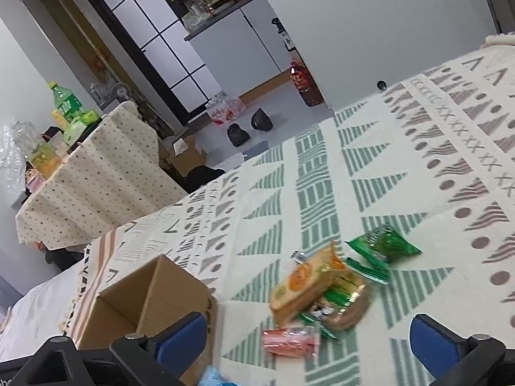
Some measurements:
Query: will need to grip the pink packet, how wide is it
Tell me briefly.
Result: 2.9 cm
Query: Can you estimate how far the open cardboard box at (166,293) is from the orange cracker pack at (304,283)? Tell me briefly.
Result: roughly 14.4 cm
